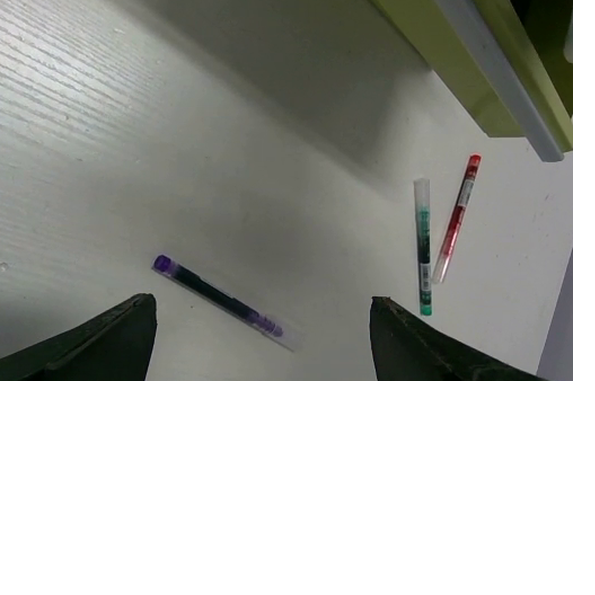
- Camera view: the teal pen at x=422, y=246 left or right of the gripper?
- The teal pen at x=422, y=246? right.
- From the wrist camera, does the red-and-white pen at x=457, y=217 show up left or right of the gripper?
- Right, no doubt.
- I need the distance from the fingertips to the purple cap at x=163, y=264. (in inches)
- The gap is 4.9 inches.
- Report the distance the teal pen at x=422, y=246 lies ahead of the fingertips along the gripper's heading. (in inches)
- 7.8 inches.
